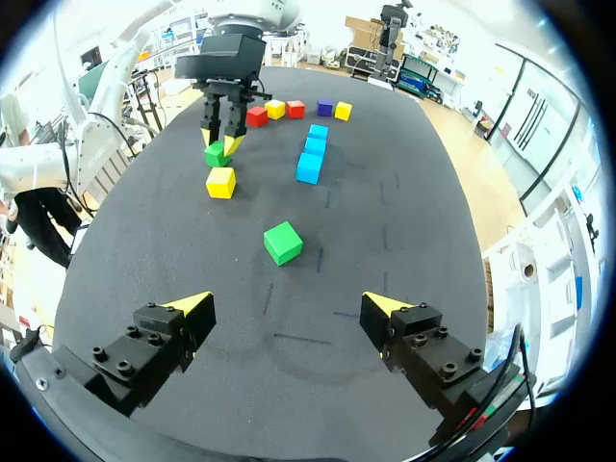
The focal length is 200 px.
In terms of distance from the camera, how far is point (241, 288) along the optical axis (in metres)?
0.205

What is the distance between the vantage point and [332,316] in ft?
0.641

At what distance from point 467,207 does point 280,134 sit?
0.399 metres

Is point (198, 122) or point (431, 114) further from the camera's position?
point (431, 114)

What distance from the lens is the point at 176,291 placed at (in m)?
0.194

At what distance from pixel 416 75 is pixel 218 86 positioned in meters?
4.260

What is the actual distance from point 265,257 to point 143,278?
159 mm

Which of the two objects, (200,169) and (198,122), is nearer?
(200,169)

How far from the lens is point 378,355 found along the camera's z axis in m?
0.171

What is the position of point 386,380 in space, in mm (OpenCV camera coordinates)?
(101, 171, 155)

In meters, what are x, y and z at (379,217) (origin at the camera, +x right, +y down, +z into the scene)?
(0.119, -0.010, 0.266)

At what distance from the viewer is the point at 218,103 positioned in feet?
0.809

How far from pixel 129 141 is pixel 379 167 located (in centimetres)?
236.1

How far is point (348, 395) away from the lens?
14.8 centimetres

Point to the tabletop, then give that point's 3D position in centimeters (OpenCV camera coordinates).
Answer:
(414, 192), at (20.3, -5.3, 29.9)

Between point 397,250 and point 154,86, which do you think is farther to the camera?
point 154,86

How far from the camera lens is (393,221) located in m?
0.264

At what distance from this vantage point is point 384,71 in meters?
1.778

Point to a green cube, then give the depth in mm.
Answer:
(284, 242), 204 mm
